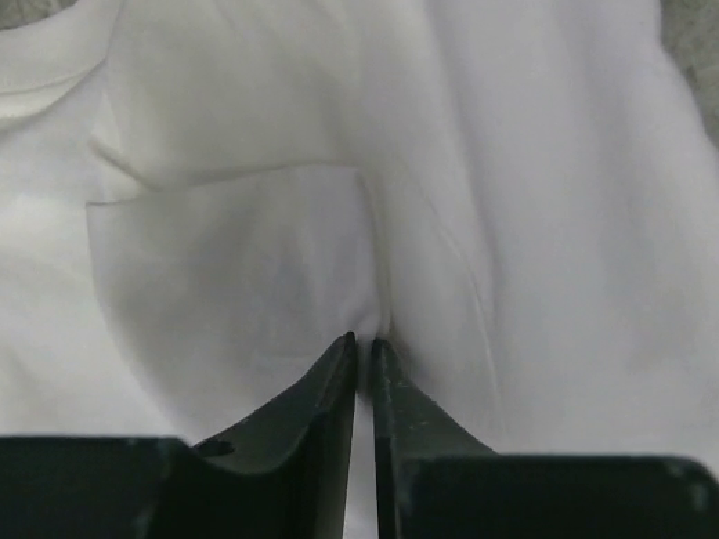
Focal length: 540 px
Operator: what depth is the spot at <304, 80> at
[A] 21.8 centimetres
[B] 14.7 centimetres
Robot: [B] 14.7 centimetres
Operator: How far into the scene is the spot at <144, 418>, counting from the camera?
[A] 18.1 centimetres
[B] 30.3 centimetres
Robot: [A] 18.1 centimetres
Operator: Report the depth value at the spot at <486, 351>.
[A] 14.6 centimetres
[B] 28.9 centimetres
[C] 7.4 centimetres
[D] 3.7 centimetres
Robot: [A] 14.6 centimetres
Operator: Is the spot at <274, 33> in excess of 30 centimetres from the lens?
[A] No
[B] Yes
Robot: [A] No
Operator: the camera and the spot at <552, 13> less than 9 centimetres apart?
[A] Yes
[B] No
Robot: [B] No
